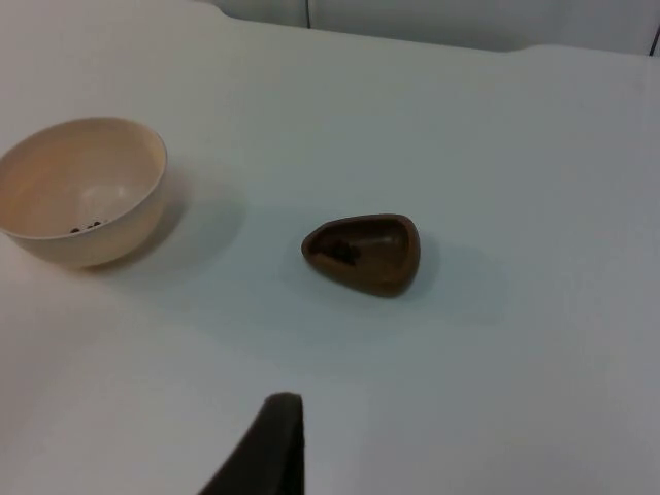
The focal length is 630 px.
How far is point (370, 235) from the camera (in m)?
0.518
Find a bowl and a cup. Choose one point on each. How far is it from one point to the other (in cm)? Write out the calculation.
Bowl: at (63, 175), depth ~ 56.3 cm
Cup: at (386, 253), depth ~ 50.8 cm
Difference in the image plane ~ 29.1 cm
Depth difference = 56.3 - 50.8 = 5.5 cm
Straight-line distance = sqrt(difference in the image plane**2 + depth difference**2) = sqrt(29.1**2 + 5.5**2) = 29.6 cm
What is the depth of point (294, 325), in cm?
47.9
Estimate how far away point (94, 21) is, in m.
0.810
